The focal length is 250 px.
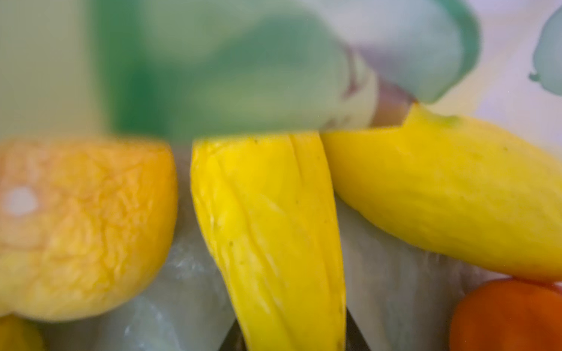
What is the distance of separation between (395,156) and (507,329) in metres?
0.072

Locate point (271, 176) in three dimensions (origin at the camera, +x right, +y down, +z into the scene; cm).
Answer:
(-0.2, 0.0, 6.8)

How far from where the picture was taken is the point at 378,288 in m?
0.120

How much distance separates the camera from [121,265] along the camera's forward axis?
0.216 ft

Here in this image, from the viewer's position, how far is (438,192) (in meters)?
0.086

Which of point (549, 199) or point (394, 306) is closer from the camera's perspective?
point (549, 199)

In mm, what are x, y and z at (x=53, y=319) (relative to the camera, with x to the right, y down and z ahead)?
(-55, 33, 64)

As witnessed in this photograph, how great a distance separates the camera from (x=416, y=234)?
9.4 centimetres

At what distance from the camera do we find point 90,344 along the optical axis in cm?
10.0

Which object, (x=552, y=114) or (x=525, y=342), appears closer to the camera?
(x=525, y=342)

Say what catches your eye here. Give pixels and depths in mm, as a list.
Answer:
- long yellow fruit (272, 226): 67 mm
- orange fruit (58, 226): 57 mm

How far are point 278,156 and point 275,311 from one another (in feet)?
0.124

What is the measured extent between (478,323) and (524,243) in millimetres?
34

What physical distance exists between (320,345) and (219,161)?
0.175ft

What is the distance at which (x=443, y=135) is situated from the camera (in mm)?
89

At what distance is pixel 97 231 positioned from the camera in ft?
0.200

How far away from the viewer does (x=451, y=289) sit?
0.126 metres

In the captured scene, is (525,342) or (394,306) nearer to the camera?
(525,342)
